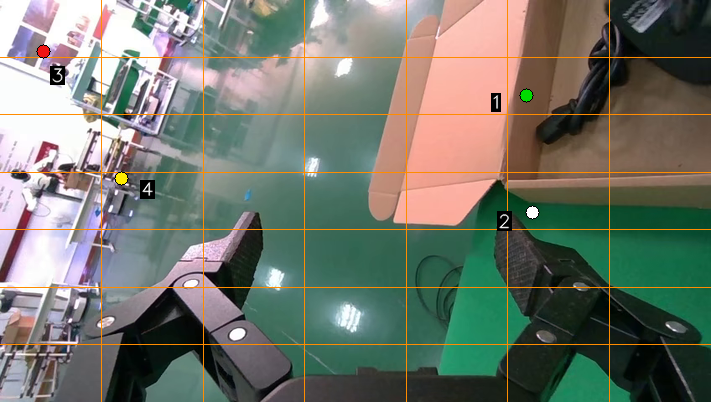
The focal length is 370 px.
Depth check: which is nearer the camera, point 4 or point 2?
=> point 2
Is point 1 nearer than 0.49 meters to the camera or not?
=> Yes
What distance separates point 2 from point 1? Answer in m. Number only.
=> 0.11
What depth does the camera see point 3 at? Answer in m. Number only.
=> 4.11
